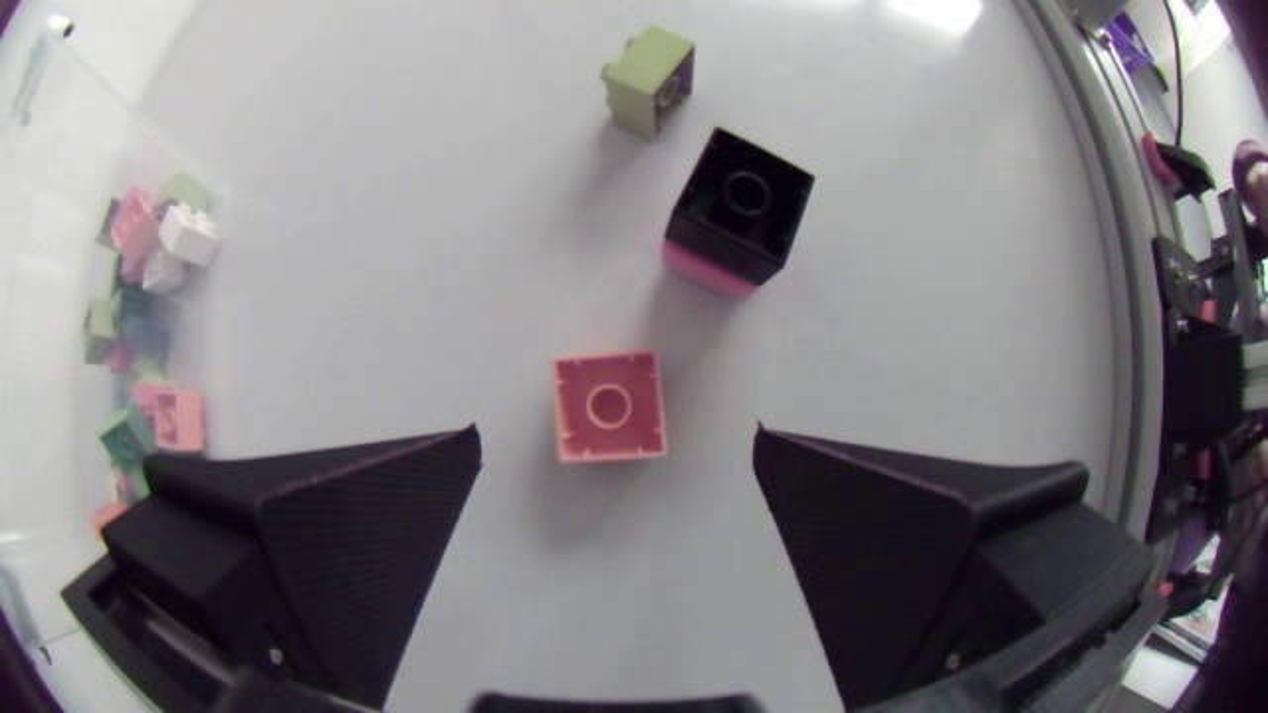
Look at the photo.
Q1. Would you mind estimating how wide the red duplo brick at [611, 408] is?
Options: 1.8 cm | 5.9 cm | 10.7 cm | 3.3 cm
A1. 3.3 cm

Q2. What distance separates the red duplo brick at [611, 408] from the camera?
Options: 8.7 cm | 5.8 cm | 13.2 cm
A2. 13.2 cm

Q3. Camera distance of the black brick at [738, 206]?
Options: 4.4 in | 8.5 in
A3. 4.4 in

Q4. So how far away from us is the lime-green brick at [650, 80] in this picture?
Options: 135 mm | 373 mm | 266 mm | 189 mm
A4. 135 mm

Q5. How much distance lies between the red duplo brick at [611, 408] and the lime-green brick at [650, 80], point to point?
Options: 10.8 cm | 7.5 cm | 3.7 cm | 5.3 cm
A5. 10.8 cm

